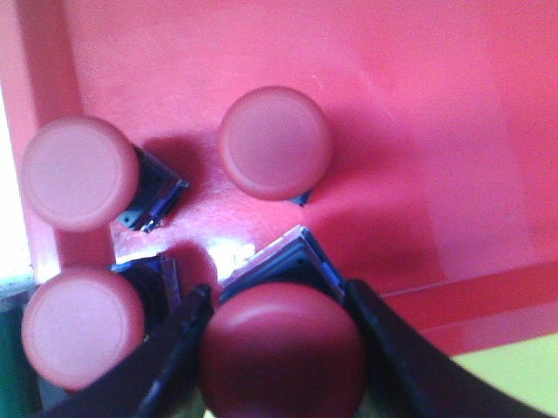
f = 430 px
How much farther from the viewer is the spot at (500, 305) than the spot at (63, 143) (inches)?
1.9 in.
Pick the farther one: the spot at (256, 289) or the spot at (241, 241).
The spot at (241, 241).
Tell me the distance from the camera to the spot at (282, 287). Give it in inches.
3.6 in.
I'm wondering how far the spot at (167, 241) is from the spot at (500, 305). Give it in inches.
6.2 in.
